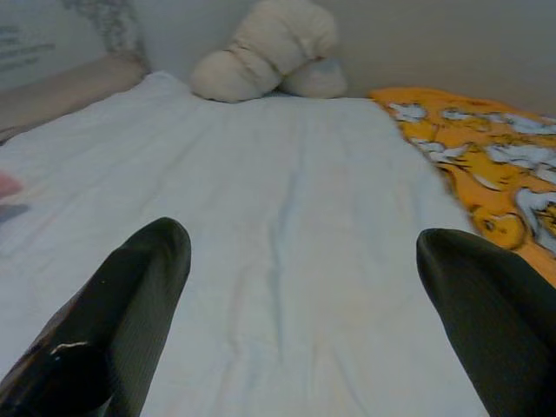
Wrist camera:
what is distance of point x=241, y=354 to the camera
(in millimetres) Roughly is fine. In this image, the depth of point x=241, y=354 is roughly 285 mm.
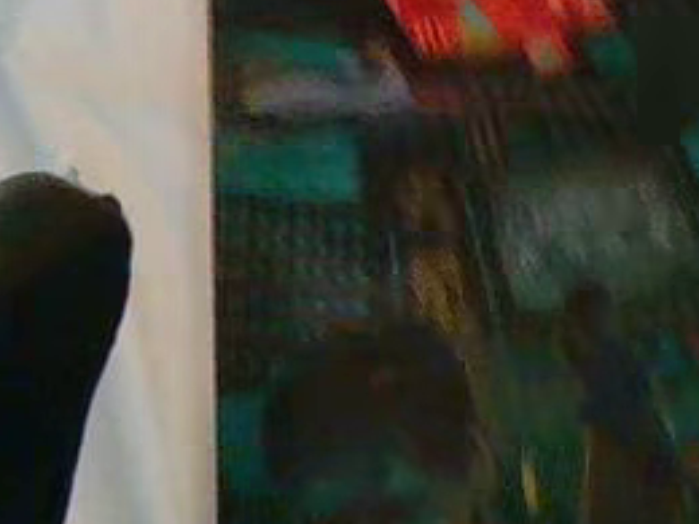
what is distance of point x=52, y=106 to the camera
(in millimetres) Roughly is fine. In this image, the depth of point x=52, y=106 is roughly 205 mm.
